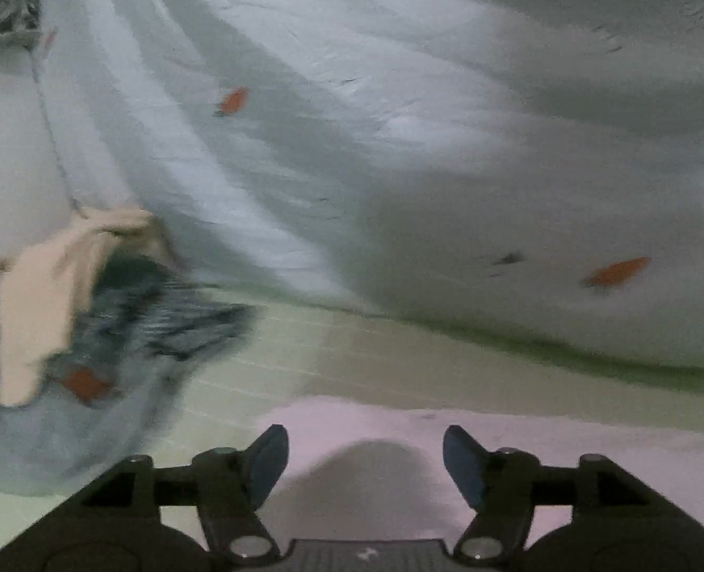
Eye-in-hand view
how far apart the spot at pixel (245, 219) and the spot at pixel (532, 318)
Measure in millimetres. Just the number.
389
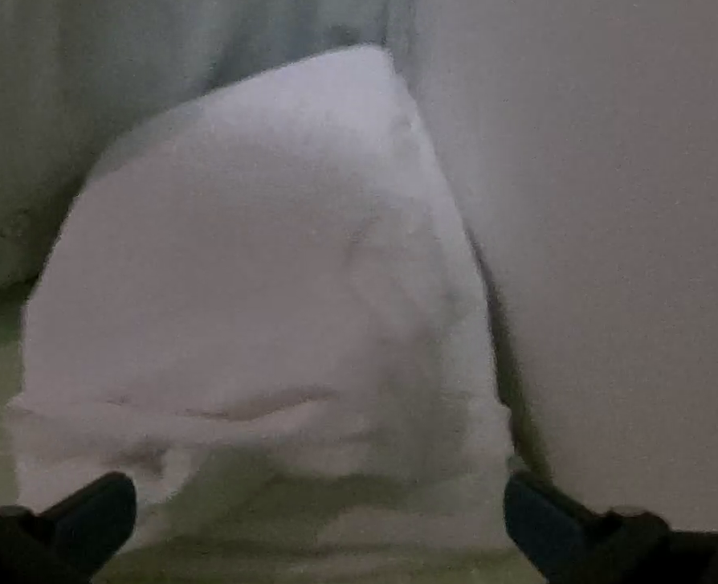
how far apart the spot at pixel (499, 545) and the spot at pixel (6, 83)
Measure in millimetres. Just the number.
418
